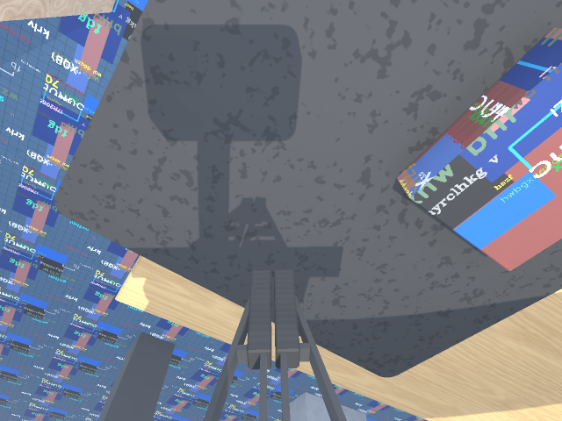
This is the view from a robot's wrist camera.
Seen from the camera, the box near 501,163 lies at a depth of 17.0 cm.
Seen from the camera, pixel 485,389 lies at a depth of 35.7 cm.
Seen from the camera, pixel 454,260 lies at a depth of 24.5 cm.
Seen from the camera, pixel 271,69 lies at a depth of 16.9 cm.
